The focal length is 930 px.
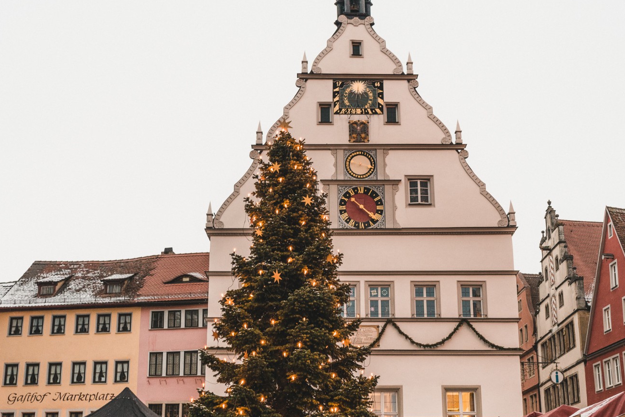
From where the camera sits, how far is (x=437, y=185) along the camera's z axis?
31593mm

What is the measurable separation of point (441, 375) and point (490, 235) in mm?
5000

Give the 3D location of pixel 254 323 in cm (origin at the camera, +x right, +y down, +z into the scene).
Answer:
(-116, 229, 1854)

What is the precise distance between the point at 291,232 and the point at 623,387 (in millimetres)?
19643

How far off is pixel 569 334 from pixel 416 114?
13.9m

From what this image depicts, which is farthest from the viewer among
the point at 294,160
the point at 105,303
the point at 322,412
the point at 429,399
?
the point at 105,303

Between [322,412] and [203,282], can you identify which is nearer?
[322,412]

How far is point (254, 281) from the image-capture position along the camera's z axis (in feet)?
61.9

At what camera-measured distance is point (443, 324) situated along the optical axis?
30.2 m

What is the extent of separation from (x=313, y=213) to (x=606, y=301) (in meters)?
19.9

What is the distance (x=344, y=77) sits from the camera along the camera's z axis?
108 feet

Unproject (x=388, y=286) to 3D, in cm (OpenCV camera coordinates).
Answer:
(252, 256, 3064)

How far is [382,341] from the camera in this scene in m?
30.0

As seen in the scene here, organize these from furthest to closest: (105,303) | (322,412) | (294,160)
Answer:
(105,303) → (294,160) → (322,412)

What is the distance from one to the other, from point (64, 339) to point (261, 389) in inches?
939

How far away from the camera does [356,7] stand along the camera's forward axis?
3670 cm

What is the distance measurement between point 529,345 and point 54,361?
2370cm

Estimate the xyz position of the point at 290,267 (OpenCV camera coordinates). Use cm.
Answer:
(-44, 118, 1880)

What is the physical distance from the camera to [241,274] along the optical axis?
759 inches

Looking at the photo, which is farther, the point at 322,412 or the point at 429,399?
the point at 429,399

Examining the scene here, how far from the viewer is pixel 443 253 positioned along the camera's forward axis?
101 ft

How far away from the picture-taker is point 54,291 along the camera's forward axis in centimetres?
4096

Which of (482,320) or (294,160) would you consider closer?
(294,160)
